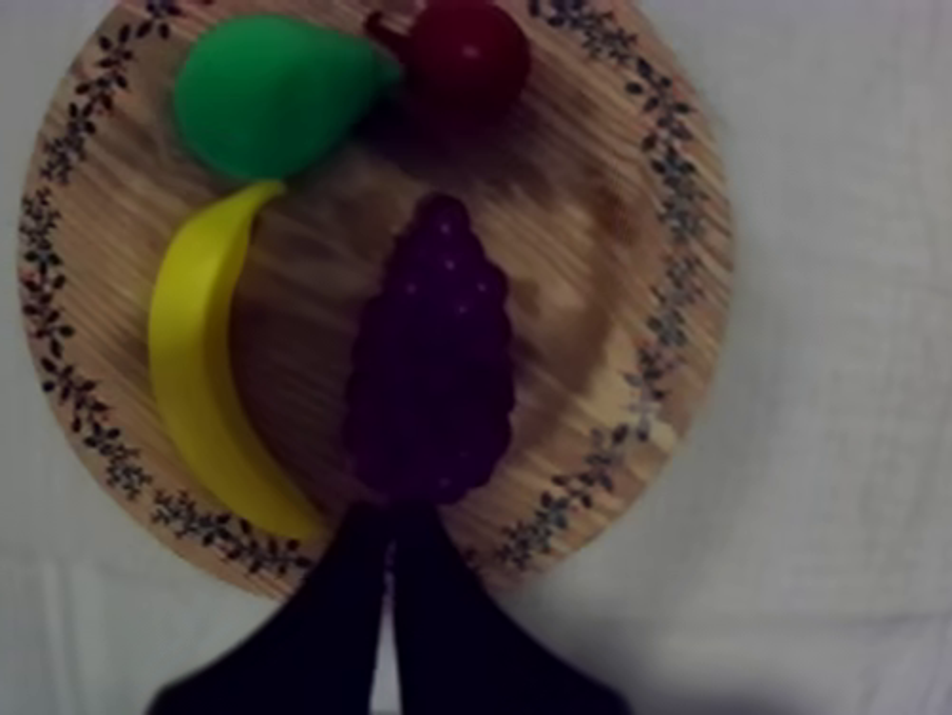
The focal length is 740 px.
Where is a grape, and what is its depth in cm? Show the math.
Pixel: (428, 362)
Edges: (355, 340), (512, 357)
Size in pixels = √((512 − 355)² + (357 − 340)²) = 158 px
Real size ≈ 5.7 cm
Depth = focal length × real size / size in pixels = 740 × 5.7 / 158 = 26.7 cm
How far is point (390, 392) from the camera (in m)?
0.262
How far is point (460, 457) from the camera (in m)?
0.266
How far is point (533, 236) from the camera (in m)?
0.290
